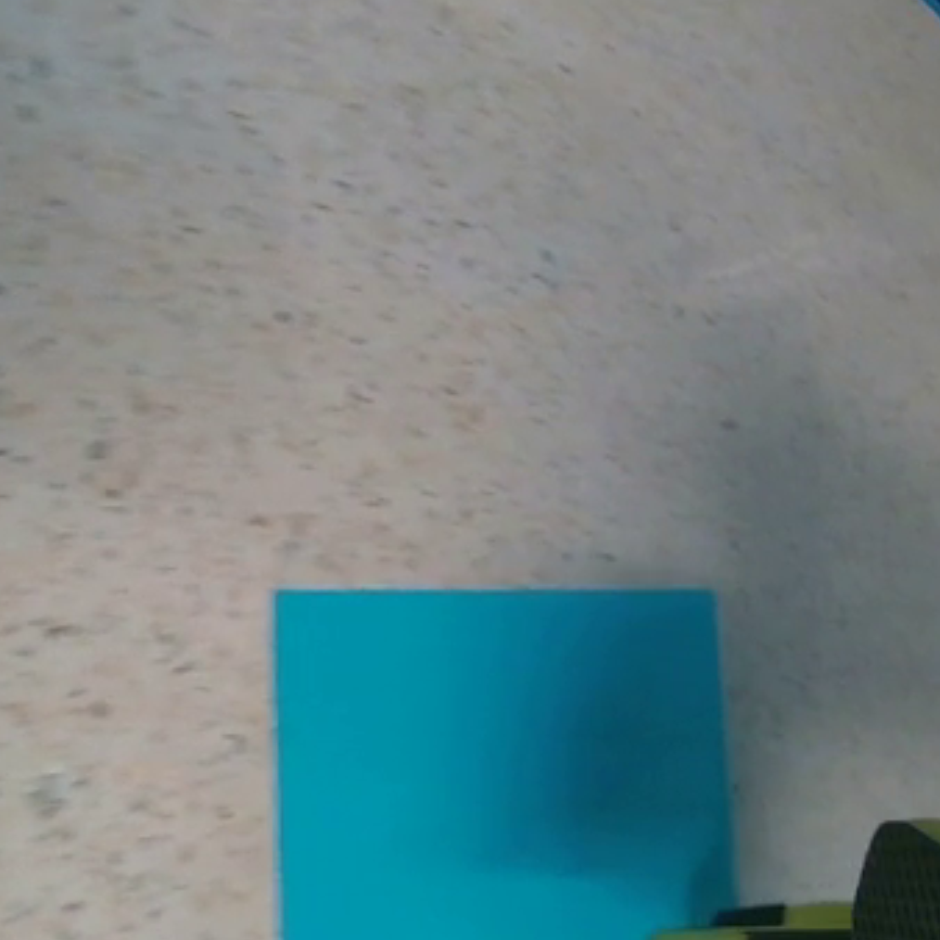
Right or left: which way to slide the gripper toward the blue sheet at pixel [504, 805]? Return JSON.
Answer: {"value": "right"}
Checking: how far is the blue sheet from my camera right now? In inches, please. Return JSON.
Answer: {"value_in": 12}
